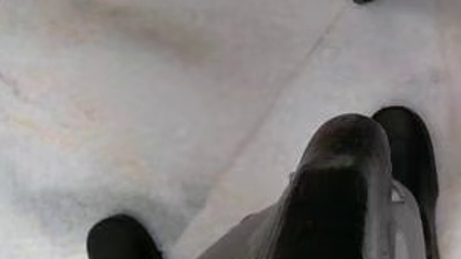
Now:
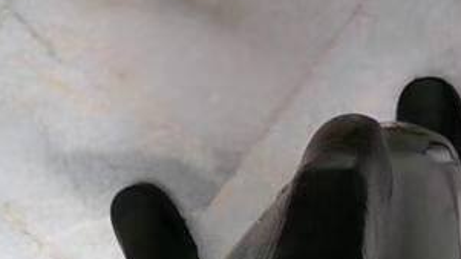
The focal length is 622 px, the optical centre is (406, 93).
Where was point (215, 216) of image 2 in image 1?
[185, 250]
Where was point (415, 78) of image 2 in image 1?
[380, 108]
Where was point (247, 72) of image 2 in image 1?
[212, 106]
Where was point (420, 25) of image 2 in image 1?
[381, 55]
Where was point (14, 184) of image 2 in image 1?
out of view
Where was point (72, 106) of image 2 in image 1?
[39, 145]
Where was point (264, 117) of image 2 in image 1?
[230, 150]
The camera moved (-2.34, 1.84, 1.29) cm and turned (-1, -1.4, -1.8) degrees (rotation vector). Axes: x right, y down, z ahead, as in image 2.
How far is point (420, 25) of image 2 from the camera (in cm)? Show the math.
Same point in image 1: (381, 55)
Lens distortion: small
With the camera's turn undone = (381, 55) rotated by (1, 1.4, 1.8) degrees = (398, 44)
Parallax in x = 398 - 420 = -22 px
Pixels from centre = 398 - 406 = -8 px
Depth = (focal length · move right - pixels from centre · move ahead) / parallax = (622 · (-2.34) - (-8) · 1.29) / (-22) = (-1455.48 - (-10.32)) / (-22) = -1445.16 / (-22) = 65.7 cm
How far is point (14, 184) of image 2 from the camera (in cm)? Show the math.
Same point in image 1: out of view, so can't triangulate
Depth by eye ≈ 69.6 cm
